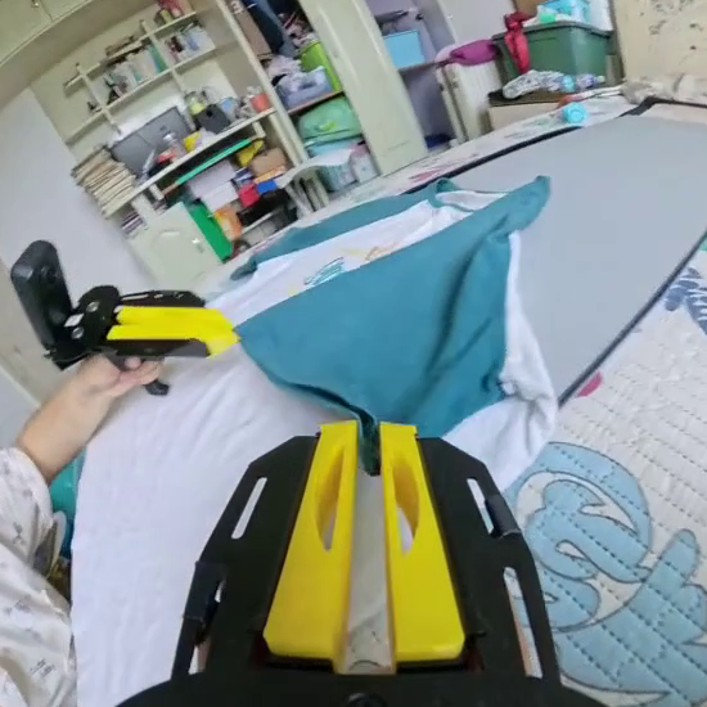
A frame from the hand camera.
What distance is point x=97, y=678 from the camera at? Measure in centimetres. 18.3 cm.
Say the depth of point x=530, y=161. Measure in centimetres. 68.6 cm.
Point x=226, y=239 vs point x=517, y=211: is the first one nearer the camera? No.
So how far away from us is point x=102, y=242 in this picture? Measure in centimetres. 262.5 cm.
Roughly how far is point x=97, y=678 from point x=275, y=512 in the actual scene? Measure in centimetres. 32.8 cm.
